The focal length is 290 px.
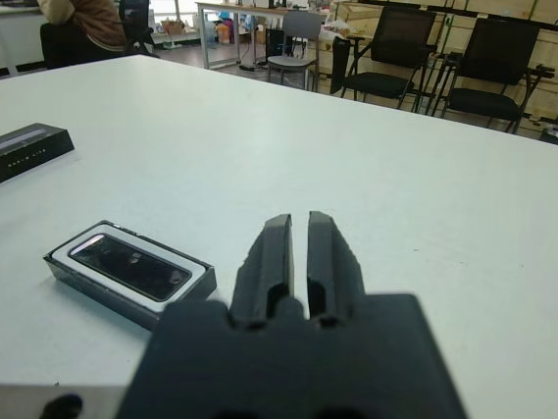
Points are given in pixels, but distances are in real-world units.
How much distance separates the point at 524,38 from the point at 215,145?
2.478 metres

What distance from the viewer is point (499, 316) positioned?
191mm

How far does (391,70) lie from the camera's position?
7.935 feet

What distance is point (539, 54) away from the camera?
75.82 inches

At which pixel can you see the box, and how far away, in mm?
(64, 265), 198 mm

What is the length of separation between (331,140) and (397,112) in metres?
0.226

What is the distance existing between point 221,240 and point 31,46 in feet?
12.563

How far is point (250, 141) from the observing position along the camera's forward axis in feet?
1.443

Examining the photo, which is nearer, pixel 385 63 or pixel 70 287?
pixel 70 287

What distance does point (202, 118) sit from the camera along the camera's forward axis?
1.697 ft

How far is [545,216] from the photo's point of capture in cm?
30.1

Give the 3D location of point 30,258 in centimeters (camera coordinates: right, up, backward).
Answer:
(-18.9, -3.8, -23.1)

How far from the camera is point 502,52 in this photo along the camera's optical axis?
1950 mm

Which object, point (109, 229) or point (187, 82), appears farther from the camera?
point (187, 82)

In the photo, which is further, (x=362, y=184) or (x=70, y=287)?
(x=362, y=184)

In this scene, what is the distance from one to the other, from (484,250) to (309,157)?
23.6cm

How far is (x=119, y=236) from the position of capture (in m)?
0.222

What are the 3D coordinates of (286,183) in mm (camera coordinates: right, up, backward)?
(9, 29, -341)
